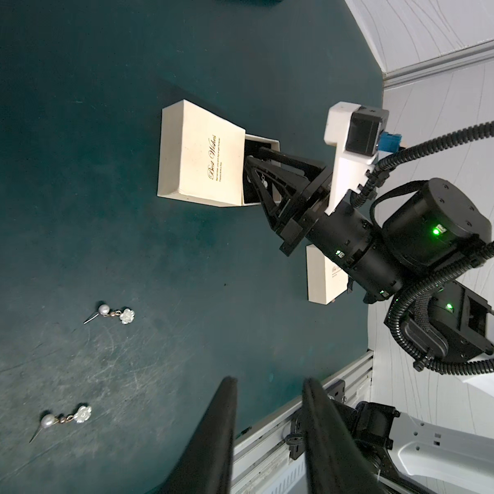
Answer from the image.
Along the tool axis, the white box located at column 329, row 278 sits beyond the tool tip by 32.3 cm.
Laterally, the white box located at column 329, row 278 lies away from the gripper tips by 9.6 cm right.
